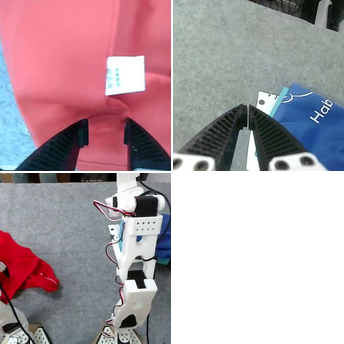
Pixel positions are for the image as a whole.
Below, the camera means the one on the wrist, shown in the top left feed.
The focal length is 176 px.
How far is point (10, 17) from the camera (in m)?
0.11
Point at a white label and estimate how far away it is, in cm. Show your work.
Location: (125, 75)
Edges: (106, 76), (144, 75)
Apparent size = sqrt((144 - 106)**2 + (76 - 75)**2) = 38 px
Real size ~ 2.6 cm
Depth = focal length * real size / apparent size = 176 * 2.6 / 38 = 12.0 cm
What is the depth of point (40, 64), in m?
0.12
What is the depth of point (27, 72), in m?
0.12
